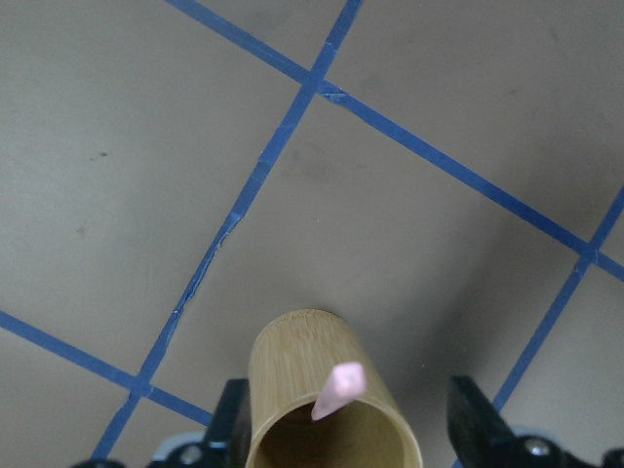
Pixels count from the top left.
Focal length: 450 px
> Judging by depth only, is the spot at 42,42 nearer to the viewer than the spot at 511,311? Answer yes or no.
Yes.
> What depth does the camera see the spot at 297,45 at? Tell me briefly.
295 mm, roughly.
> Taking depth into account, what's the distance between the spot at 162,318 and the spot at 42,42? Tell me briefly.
190 mm or so.
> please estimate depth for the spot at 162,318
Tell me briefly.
It's roughly 307 mm from the lens.
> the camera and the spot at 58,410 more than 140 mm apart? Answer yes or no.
Yes.
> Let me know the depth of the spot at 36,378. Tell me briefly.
About 304 mm from the camera.
